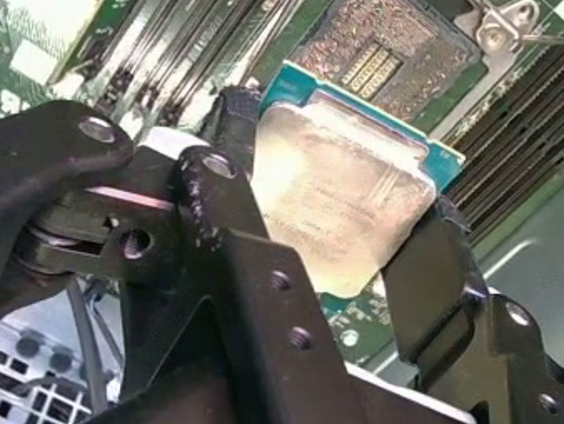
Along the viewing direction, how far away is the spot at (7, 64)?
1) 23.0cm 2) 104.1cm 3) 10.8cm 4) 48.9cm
1
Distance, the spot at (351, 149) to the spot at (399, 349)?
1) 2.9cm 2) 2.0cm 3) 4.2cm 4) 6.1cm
3
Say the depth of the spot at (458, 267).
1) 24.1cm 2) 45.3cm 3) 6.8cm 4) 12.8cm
4
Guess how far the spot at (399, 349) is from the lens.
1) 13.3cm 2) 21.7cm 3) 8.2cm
1
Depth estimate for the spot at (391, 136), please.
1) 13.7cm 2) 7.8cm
1
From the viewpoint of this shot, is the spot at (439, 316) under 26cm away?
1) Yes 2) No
1
